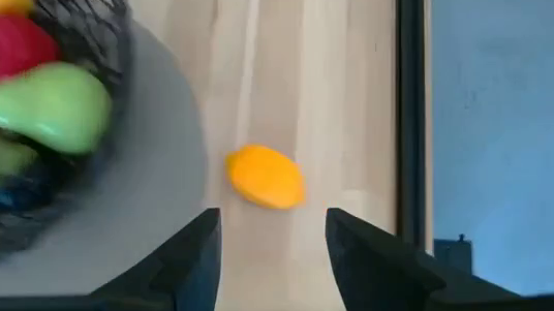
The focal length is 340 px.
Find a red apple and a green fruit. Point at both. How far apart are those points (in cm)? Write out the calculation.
Red apple: at (13, 47), depth: about 27.3 cm
Green fruit: at (48, 104), depth: about 24.8 cm
Offset across the image: about 6.8 cm
Depth offset = 27.3 - 24.8 = 2.5 cm
Straight-line distance = sqrt(offset across the image^2 + depth offset^2) = sqrt(6.8^2 + 2.5^2) = 7.2 cm
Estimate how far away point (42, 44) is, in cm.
28.4
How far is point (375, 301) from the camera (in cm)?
7.2
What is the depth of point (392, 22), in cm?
35.9
